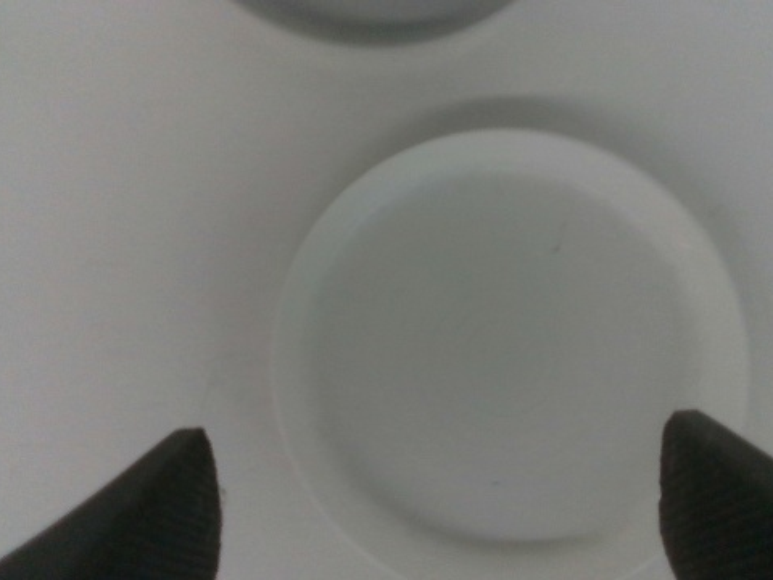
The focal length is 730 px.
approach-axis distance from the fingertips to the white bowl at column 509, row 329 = 17.8 cm
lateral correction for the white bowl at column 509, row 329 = right
